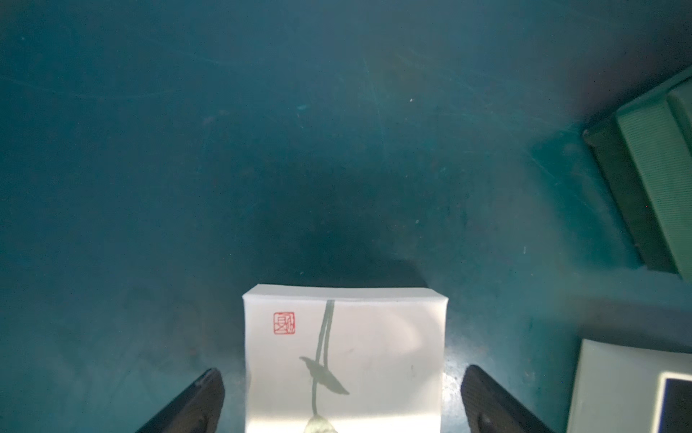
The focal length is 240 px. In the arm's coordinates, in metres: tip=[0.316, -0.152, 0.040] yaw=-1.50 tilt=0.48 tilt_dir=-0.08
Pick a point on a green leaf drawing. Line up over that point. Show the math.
Green leaf drawing: pixel (320, 373)
Spot straight below the gripper: (342, 359)
Gap right in the image ≈ -0.009 m
Gap up in the image ≈ -0.005 m
Image right, in the arm's axes = (cos(yaw), sin(yaw)) = (cos(-1.50), sin(-1.50)) = (0.071, -0.997)
Image up, in the arm's axes = (-sin(yaw), cos(yaw)) = (0.997, 0.071)
Move = gap right * image right + gap up * image up = -0.009 * (0.071, -0.997) + (-0.005) * (0.997, 0.071) = (-0.006, 0.009) m
New position = tip + move = (0.316, -0.152) + (-0.006, 0.009) = (0.310, -0.143) m
Length of the move = sqrt((-0.006)^2 + 0.009^2) = 0.011 m
Lined up before the move (within 0.02 m)? 0.011 < 0.02, so yes
